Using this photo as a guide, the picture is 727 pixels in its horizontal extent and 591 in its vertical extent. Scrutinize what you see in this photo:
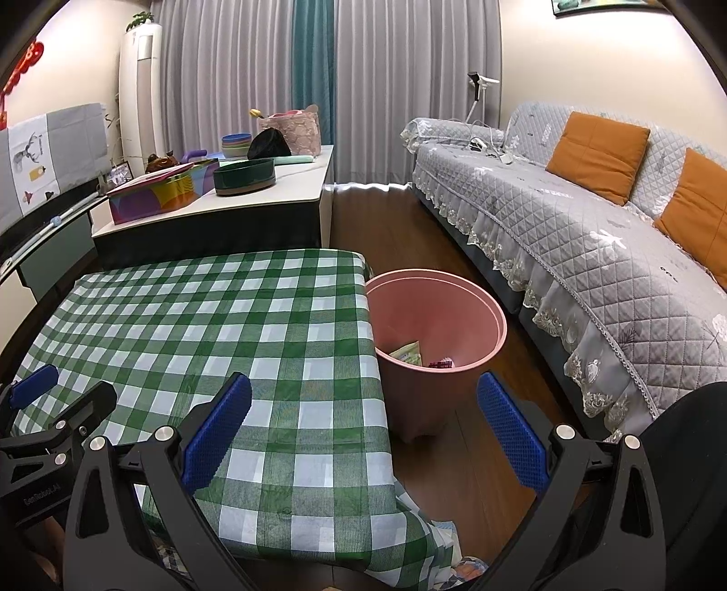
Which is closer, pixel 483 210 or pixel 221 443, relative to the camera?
pixel 221 443

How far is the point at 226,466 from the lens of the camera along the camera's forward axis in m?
0.19

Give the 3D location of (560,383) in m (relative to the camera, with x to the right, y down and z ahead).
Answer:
(0.479, 0.207, 0.529)

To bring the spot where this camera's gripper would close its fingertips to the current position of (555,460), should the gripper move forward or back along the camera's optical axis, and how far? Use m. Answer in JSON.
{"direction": "back", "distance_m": 0.074}

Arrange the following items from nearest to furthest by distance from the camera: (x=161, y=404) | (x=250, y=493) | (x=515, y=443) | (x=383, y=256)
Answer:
1. (x=515, y=443)
2. (x=250, y=493)
3. (x=161, y=404)
4. (x=383, y=256)

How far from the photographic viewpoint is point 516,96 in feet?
4.91

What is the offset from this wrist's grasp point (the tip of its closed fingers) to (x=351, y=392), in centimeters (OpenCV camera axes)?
(-1.2, 5.6, 13.7)

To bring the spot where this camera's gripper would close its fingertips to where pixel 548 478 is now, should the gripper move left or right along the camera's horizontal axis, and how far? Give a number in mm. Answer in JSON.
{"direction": "right", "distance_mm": 48}

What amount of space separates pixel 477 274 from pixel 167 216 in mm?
1045

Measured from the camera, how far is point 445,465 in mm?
463

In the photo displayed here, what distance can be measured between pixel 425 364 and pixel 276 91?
217.7 cm

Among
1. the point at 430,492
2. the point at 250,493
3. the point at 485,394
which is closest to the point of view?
the point at 485,394

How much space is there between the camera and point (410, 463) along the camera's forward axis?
470mm

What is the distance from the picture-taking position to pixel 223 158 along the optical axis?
0.85 m

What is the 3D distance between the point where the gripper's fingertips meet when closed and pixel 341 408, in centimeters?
14.1

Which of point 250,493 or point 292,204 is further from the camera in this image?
point 292,204

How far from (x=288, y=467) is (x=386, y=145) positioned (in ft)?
7.42

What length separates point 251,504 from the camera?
0.545ft

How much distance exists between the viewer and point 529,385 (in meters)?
0.61

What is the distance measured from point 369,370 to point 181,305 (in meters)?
0.32

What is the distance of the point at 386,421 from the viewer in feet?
0.81

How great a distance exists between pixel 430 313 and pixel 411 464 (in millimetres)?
307

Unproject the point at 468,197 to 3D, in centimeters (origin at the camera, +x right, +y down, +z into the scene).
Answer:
(39.9, -38.1, 95.6)

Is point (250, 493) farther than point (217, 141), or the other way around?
point (217, 141)

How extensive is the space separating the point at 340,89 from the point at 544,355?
85.07 inches

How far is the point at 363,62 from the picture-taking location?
1575 millimetres

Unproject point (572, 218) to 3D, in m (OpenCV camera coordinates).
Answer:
(0.457, -0.175, 0.465)
